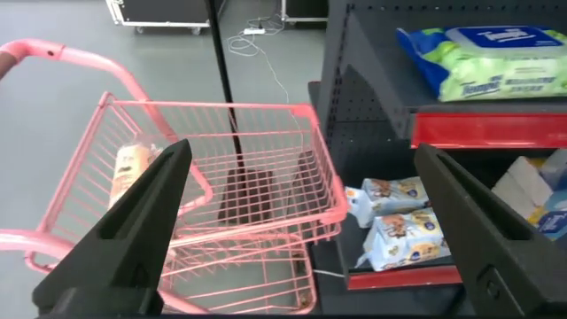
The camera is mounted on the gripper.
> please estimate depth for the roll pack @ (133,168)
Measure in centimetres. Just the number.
56.1
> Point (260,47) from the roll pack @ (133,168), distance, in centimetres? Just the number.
213.7
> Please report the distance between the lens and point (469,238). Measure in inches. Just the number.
3.5
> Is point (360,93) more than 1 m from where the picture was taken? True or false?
False.
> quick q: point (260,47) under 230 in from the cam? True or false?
True.
